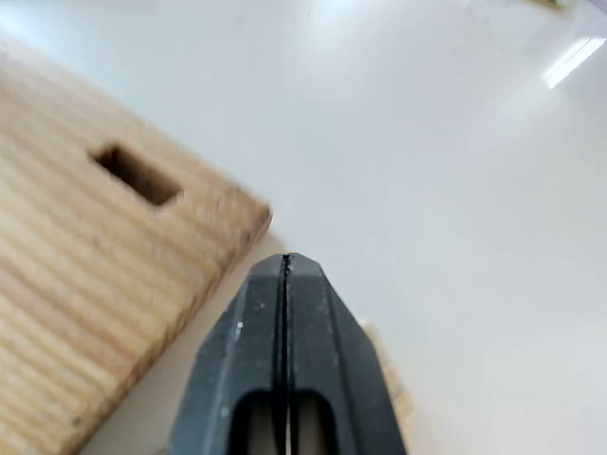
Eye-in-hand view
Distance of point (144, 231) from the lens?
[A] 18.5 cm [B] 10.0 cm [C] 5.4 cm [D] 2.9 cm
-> [B] 10.0 cm
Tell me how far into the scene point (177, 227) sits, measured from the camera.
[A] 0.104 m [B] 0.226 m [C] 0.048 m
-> [A] 0.104 m
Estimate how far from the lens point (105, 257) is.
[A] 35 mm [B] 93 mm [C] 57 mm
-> [B] 93 mm
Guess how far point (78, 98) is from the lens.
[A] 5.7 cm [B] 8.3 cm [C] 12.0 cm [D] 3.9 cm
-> [C] 12.0 cm
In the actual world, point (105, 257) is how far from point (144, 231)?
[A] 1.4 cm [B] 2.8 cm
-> [A] 1.4 cm
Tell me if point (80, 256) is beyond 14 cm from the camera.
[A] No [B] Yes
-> [A] No
